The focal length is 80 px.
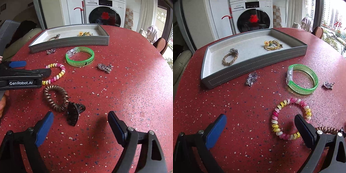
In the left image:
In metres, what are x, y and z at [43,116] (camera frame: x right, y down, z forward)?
(-0.078, 0.054, 0.125)

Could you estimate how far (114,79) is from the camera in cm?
17.0

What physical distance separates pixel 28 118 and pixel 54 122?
5.9 centimetres

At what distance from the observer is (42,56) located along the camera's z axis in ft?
0.76

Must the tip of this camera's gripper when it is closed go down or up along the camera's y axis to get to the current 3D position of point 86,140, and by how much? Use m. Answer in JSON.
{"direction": "down", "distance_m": 0.038}

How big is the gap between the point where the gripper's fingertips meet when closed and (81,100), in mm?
26

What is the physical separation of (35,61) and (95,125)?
250mm

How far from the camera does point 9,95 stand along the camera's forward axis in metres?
0.15

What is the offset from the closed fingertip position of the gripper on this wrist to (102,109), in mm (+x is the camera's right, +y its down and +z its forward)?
(36, -5, 7)

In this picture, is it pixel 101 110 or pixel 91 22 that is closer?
pixel 101 110

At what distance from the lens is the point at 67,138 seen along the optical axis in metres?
0.11

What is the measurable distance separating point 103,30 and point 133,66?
20.8 centimetres

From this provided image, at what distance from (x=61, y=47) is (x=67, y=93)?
187 mm

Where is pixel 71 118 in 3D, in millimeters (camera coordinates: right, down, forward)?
(-22, 48, 114)

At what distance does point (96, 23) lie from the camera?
39.37 inches

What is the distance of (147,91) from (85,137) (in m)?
0.17

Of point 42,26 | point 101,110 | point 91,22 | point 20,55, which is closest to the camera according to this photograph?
point 101,110

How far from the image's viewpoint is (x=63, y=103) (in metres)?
0.13

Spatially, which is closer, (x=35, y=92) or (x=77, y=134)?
(x=77, y=134)

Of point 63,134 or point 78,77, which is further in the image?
point 78,77

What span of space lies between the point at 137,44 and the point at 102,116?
0.36m

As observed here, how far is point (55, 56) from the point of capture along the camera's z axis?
8.78 inches

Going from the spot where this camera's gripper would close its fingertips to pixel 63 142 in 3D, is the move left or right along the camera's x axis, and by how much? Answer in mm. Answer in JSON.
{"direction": "left", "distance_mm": 26}

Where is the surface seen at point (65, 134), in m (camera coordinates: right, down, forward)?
(-0.033, 0.075, 0.111)

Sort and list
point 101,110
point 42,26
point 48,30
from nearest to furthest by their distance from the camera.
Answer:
1. point 101,110
2. point 48,30
3. point 42,26

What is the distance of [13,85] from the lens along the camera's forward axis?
0.08 m

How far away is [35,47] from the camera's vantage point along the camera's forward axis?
0.759 ft
